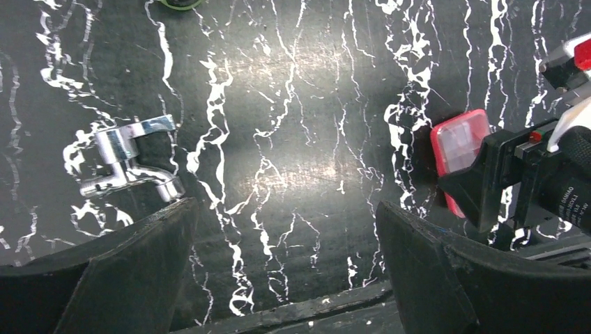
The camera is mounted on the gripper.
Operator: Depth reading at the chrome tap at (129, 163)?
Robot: 0.270 m
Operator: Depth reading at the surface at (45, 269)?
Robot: 0.061 m
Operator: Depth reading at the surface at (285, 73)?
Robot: 0.299 m
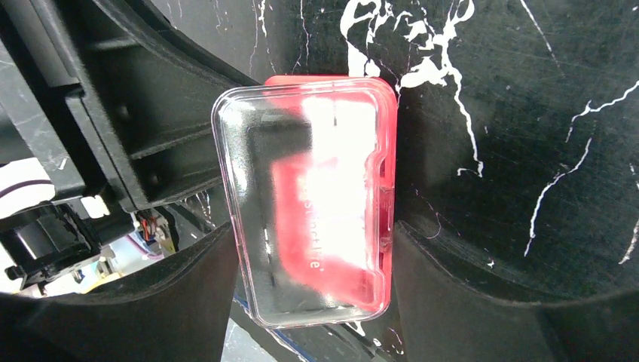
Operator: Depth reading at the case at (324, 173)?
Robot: 0.123 m
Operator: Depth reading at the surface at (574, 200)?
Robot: 0.116 m
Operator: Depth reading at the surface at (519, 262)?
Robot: 0.139 m
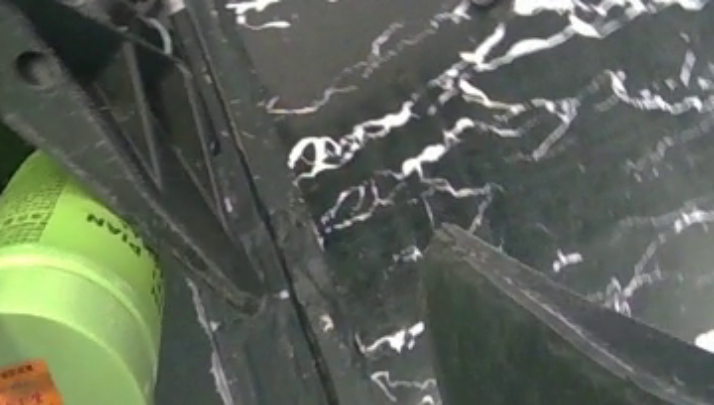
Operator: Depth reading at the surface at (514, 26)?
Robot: 0.561 m
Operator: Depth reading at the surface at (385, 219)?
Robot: 0.564 m
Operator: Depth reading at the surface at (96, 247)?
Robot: 0.177 m
